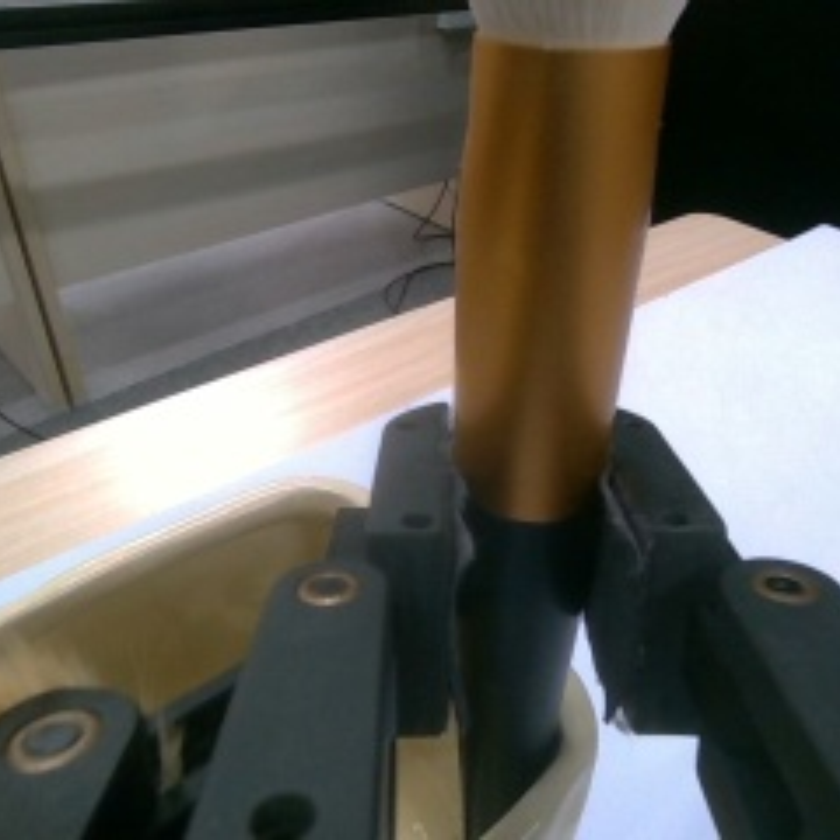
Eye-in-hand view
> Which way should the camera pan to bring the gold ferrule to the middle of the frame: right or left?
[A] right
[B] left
A
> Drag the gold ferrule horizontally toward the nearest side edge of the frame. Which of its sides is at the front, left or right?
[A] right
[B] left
A
